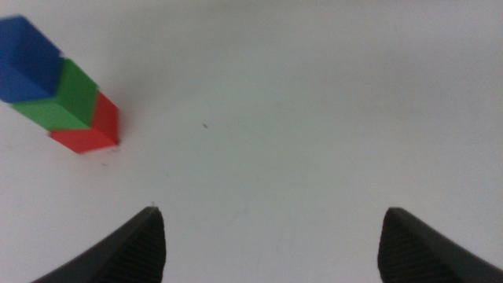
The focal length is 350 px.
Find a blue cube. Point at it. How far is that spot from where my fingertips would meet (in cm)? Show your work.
Where the fingertips would meet: at (271, 235), depth ≈ 11.9 cm
Blue cube: at (30, 60), depth ≈ 29.5 cm
Forward = object depth − fingertip depth = 29.5 − 11.9 = 17.6 cm
Right of the fingertips ≈ -18.9 cm
Down from the fingertips ≈ -9.8 cm
Straight-line distance = √(forward² + right² + down²) = √(17.6² + (-18.9)² + (-9.8)²) = 27.6 cm
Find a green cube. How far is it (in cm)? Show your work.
Pixel: (61, 112)
Edge pixels: (40, 125), (90, 79)
Apparent size = √((90 − 40)² + (125 − 79)²) = 68 px
Physical size ≈ 6.5 cm
Distance = focal length × physical size / apparent size = 350 × 6.5 / 68 = 33.5 cm
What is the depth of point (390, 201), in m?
0.356
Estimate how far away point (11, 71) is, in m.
0.281
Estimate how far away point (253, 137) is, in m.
0.410
